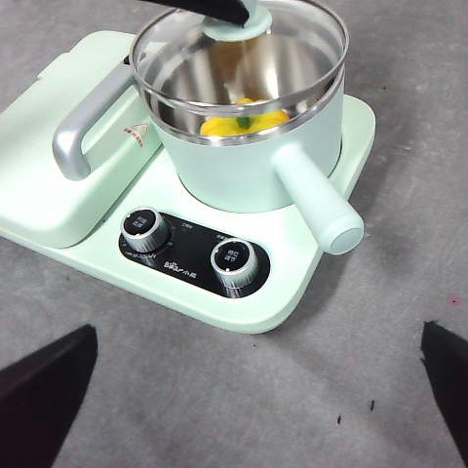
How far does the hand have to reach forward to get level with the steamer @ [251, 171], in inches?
About 8.3in
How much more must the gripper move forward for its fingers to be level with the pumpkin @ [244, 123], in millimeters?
About 200mm
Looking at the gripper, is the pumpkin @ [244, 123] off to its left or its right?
Left
